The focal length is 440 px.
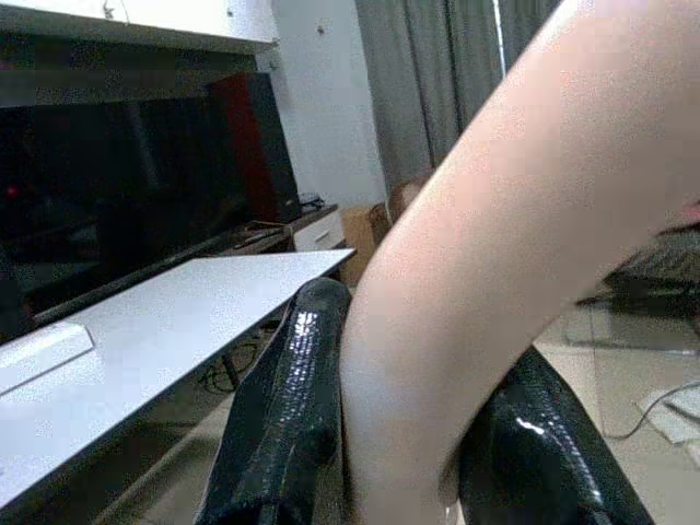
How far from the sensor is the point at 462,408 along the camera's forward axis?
0.061m

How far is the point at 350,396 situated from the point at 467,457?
2.1 cm

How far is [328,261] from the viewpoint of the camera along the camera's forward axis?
3.439 ft

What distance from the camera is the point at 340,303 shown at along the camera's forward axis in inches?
3.01

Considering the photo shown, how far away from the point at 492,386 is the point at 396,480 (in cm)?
2.0

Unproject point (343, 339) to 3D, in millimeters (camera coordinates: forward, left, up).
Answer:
(67, 1, -12)

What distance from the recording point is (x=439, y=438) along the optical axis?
6.2cm

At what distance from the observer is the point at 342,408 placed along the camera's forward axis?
6.4 centimetres

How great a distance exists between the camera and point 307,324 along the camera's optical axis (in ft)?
0.230

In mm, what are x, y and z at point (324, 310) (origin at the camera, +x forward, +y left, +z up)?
(73, 4, -9)

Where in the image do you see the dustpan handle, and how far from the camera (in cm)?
(492, 272), 5.5 cm

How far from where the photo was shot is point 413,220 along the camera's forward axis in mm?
60

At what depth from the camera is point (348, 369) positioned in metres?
0.064

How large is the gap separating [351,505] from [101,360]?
90.8 centimetres
